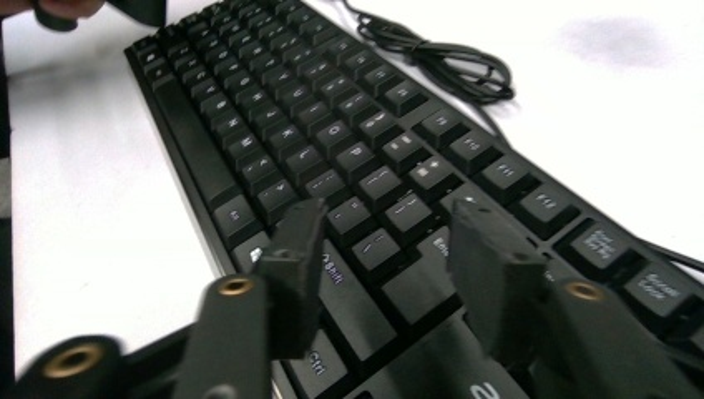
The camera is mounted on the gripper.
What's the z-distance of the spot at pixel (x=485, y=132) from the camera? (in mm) Approx. 158 mm.
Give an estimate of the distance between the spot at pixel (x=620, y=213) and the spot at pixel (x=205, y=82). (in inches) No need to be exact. Approx. 9 in.
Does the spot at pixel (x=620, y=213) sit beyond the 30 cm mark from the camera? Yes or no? No.
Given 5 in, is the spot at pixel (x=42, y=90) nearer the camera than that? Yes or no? No.
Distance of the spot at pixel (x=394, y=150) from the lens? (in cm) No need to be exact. Approx. 16 cm.
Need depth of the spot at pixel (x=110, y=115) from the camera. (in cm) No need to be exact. Approx. 24 cm.
